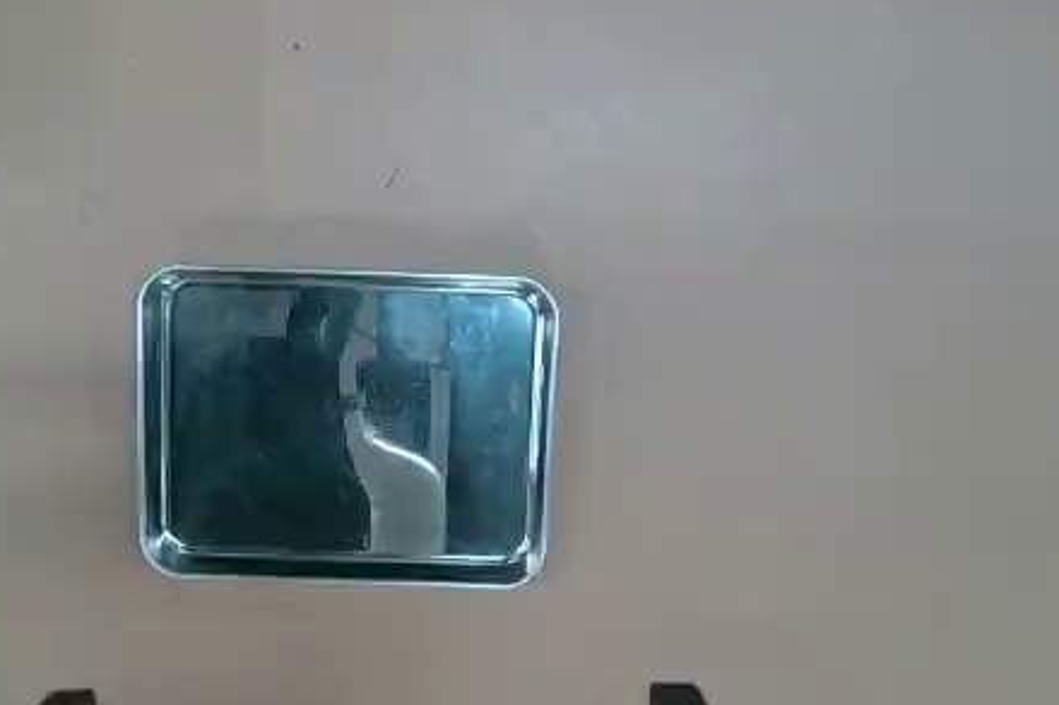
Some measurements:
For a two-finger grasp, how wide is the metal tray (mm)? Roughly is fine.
268
